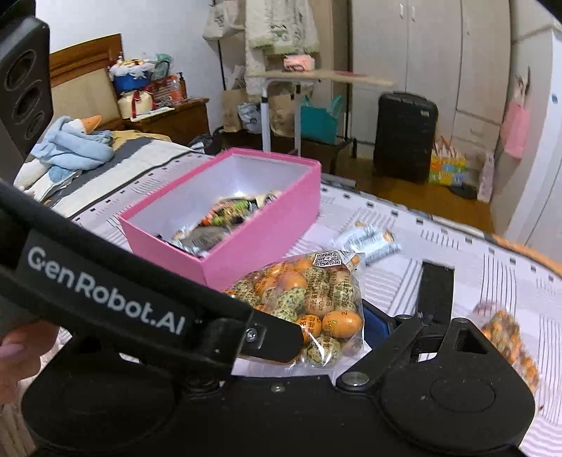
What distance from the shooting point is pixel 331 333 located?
11.2 cm

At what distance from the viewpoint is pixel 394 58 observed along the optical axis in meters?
1.17

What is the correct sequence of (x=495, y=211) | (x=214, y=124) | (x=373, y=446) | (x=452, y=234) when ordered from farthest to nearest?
(x=214, y=124)
(x=495, y=211)
(x=452, y=234)
(x=373, y=446)

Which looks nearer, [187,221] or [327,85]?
[187,221]

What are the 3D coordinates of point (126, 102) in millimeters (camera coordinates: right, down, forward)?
(-777, -721, 1027)

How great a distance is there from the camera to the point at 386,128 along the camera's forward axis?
4.310 ft

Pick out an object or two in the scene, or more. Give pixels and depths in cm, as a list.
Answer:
- suitcase [404,134]: 128.1 cm

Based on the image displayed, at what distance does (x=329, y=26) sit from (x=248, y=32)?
0.59 metres

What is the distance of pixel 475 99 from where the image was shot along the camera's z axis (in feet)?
3.51

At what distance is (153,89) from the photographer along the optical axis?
45.25 inches

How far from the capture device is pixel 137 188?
64.0 centimetres

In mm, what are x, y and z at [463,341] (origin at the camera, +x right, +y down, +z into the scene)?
(66, 35, 71)

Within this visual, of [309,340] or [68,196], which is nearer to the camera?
[309,340]

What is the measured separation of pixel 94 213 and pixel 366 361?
28.19 inches

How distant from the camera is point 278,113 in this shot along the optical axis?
1.49 m

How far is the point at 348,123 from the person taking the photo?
155.4cm

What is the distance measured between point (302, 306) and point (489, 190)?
1775 millimetres

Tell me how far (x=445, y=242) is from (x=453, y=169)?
134.3cm
